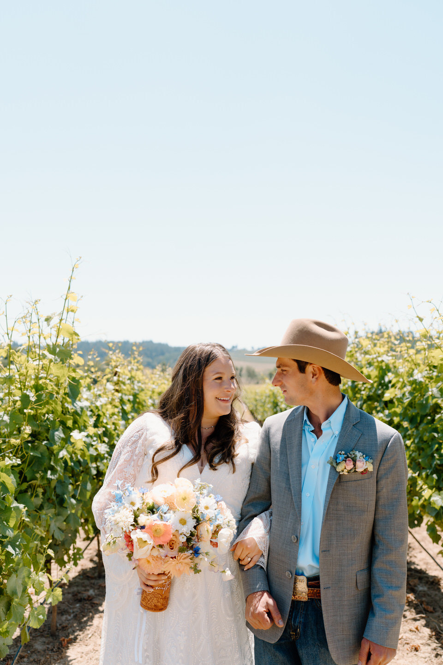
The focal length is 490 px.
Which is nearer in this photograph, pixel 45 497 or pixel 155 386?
pixel 45 497

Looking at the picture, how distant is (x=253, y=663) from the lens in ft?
8.23

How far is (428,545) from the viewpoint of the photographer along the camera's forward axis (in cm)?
616

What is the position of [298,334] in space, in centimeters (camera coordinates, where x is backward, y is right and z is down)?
(-240, 37, 1)

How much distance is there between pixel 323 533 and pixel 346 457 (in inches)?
13.4

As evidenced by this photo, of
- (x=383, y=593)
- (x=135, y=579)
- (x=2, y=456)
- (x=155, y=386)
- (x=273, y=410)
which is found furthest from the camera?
(x=273, y=410)

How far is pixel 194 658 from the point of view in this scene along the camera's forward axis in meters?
2.33

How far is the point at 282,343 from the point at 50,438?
5.93 ft

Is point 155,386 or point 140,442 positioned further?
point 155,386

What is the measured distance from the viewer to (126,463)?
2557mm

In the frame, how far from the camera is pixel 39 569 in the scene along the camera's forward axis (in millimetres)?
3016

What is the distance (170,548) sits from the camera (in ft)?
6.91

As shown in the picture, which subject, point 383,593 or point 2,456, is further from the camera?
point 2,456

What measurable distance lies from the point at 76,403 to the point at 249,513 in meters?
1.76

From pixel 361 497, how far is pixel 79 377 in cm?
285

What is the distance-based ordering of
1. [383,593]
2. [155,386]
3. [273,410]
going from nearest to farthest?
[383,593]
[155,386]
[273,410]

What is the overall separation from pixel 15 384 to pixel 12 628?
1.41 m

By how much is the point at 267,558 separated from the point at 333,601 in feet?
1.18

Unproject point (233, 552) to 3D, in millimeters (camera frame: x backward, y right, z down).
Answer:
(-2359, 59, 1053)

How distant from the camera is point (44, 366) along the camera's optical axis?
11.2ft

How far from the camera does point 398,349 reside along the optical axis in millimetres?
5133

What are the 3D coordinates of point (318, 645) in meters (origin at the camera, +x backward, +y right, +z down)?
(-2.13, 0.42, 1.36)

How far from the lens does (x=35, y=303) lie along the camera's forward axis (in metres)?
3.49
